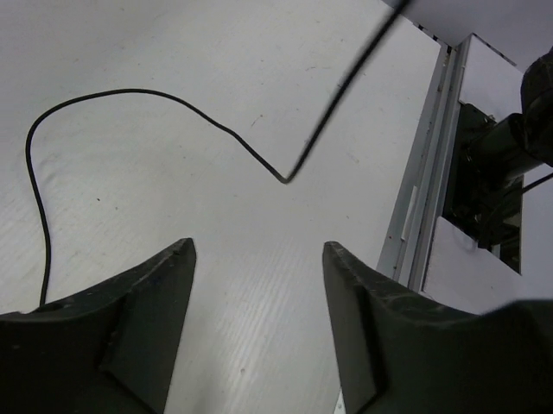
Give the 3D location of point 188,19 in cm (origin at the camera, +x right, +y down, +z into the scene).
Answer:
(-8.0, -18.8, 33.1)

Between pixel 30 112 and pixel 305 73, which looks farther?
pixel 305 73

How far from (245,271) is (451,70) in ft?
1.57

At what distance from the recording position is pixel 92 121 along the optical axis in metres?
0.25

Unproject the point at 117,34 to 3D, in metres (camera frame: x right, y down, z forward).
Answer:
(-0.133, -0.153, 0.291)

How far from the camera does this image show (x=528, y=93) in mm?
317

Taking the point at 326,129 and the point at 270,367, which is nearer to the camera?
the point at 270,367

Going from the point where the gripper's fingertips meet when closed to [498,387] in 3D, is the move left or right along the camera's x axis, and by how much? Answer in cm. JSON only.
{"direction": "right", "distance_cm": 3.3}

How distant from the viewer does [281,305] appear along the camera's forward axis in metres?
0.24

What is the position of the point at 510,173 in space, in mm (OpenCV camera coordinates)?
(261, -40, 364)

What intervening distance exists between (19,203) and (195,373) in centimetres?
15.2

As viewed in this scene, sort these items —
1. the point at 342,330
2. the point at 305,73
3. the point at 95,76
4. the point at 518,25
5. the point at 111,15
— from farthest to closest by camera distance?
the point at 518,25
the point at 305,73
the point at 111,15
the point at 95,76
the point at 342,330

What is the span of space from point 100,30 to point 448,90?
1.459ft

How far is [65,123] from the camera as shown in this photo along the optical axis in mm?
240

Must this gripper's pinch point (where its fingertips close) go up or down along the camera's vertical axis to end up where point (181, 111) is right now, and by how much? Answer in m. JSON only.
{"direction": "up", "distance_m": 0.099}

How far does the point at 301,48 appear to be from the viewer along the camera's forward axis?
378 millimetres

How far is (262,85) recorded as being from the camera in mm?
330

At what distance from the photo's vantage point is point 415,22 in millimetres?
549

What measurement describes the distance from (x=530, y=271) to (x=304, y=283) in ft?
0.94

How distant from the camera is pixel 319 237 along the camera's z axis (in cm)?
28.1

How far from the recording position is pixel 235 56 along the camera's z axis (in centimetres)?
33.3

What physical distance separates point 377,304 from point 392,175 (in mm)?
293

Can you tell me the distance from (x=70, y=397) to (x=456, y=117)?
1.605ft

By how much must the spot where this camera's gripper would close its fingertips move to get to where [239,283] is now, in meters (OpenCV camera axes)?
(-0.016, 0.035, 0.090)

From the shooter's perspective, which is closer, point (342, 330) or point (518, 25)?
point (342, 330)

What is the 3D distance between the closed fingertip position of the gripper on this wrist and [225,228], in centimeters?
10.7

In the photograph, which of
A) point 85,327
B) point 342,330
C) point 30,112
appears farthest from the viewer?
point 30,112
